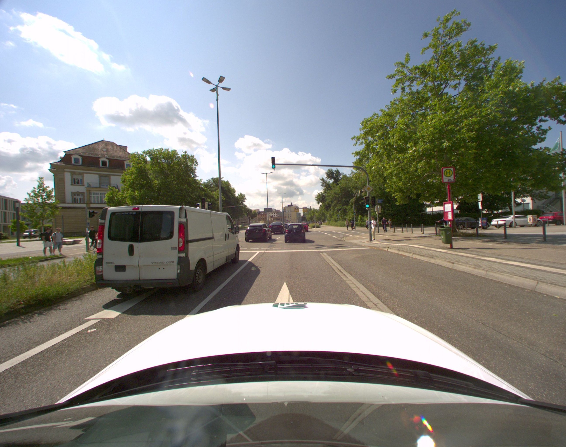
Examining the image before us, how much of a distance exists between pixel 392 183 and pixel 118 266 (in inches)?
818

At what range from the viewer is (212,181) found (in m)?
68.4

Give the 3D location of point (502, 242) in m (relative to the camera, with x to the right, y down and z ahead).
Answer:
(9.15, 0.86, 8.98)

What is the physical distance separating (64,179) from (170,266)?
6067 centimetres

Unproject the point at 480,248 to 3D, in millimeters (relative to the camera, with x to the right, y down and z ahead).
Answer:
(7304, 966, 7996)

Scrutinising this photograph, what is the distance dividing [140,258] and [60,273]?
260cm

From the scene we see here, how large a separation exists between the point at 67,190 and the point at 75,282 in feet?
190

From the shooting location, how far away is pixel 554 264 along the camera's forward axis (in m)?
5.12

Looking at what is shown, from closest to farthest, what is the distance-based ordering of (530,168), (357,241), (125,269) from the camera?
(125,269) → (530,168) → (357,241)

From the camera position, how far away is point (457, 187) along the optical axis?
18.0 m

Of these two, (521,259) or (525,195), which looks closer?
(521,259)

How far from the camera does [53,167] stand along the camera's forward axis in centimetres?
4796

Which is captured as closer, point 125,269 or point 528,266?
point 125,269

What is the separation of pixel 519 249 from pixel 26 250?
3081 cm

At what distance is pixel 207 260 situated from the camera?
5.28 m

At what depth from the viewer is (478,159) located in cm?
1172

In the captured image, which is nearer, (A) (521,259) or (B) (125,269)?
(B) (125,269)

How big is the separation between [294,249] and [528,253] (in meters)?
8.97

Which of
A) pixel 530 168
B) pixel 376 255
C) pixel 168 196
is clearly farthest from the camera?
pixel 168 196

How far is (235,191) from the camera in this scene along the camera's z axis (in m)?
76.2

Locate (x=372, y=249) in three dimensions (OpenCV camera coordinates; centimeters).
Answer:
(442, 138, 1096)

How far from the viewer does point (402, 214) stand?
126 ft

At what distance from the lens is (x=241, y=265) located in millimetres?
7789
